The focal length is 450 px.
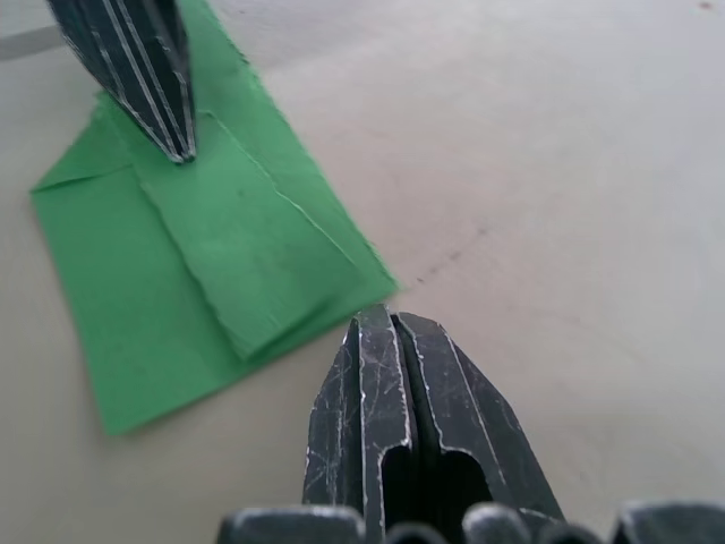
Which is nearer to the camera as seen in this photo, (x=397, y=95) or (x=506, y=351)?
(x=506, y=351)

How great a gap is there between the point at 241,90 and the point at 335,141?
38 millimetres

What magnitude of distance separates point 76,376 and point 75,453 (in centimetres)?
1.7

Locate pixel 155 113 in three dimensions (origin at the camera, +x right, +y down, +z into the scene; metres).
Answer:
(-0.056, -0.042, 0.119)

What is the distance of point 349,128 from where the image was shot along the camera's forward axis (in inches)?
5.42

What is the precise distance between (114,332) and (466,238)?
0.300 ft

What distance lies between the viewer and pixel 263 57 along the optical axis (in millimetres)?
153

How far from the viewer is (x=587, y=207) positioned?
126 mm

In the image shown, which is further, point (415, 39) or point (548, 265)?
point (415, 39)

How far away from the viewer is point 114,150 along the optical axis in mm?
132

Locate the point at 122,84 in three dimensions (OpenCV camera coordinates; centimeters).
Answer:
(-6.5, -4.9, 11.8)

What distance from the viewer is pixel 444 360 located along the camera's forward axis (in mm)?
73

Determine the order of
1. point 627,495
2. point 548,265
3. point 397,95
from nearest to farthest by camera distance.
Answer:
point 627,495, point 548,265, point 397,95

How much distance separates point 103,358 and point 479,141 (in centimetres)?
11.8

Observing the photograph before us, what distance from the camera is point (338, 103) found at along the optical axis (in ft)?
0.468

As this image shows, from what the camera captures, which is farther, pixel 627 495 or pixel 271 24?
pixel 271 24

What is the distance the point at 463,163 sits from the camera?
132mm

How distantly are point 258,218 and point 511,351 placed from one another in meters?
0.074

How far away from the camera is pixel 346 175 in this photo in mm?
129

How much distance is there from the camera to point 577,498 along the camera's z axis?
90 millimetres

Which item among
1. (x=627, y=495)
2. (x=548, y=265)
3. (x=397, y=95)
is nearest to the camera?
(x=627, y=495)

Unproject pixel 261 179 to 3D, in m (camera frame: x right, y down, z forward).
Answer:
(-0.030, -0.025, 0.128)

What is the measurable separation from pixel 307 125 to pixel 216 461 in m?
0.097
